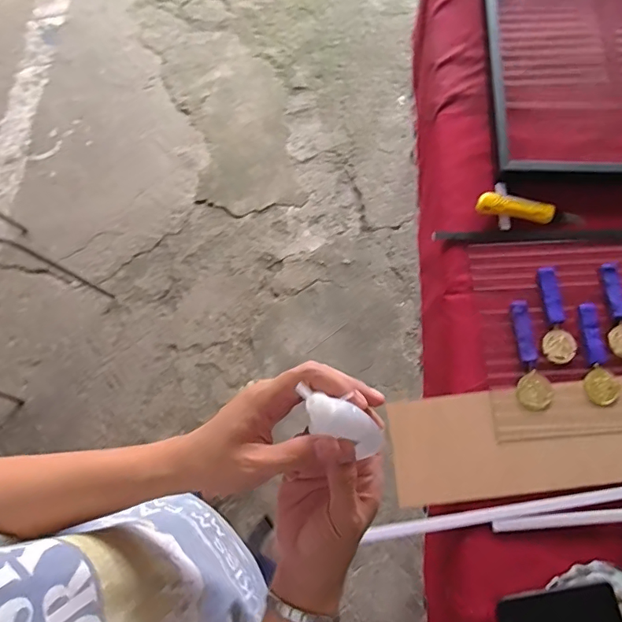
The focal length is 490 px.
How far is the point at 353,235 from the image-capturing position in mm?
1567

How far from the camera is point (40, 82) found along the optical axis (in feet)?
5.900

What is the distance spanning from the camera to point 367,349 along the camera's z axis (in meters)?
1.446

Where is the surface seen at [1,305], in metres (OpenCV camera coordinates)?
(-0.930, -0.017, 1.561)

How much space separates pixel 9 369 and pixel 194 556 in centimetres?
133.2

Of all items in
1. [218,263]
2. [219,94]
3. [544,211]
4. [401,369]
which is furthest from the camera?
[219,94]

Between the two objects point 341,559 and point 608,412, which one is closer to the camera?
point 341,559

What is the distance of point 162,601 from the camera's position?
38.5 cm

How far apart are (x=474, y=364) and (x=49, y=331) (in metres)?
1.321

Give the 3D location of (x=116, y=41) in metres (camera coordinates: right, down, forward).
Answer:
(-0.697, -0.978, 1.845)

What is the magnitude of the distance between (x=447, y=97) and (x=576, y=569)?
2.517 feet

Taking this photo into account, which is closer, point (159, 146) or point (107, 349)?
point (107, 349)

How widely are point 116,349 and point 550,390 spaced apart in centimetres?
124.4

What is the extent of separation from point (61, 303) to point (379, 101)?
1250mm

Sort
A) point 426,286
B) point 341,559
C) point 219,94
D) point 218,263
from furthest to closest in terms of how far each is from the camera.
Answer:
point 219,94
point 218,263
point 426,286
point 341,559

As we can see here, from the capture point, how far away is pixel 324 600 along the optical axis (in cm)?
36.2

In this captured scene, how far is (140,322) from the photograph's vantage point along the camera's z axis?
1.541 m

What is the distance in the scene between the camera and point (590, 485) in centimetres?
63.8

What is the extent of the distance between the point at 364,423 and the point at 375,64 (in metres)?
1.736

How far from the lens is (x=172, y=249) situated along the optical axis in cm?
159.4

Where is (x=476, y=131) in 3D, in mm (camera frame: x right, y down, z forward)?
(287, -310, 820)

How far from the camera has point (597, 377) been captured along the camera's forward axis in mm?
674
